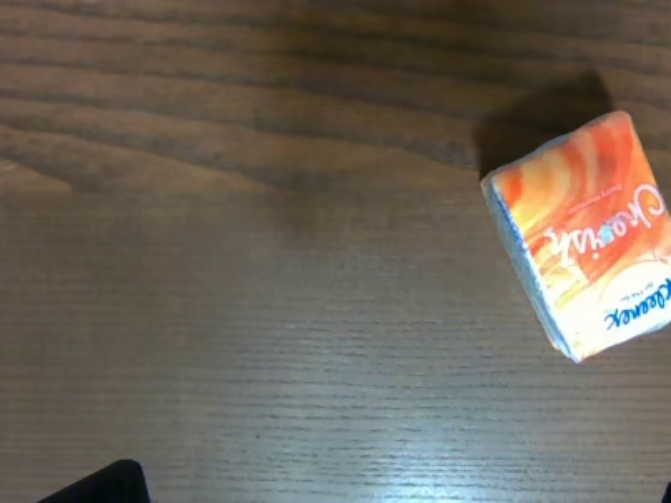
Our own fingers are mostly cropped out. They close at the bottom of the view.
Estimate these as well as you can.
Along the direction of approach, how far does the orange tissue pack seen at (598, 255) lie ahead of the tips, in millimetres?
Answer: 98
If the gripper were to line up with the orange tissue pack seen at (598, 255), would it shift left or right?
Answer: right
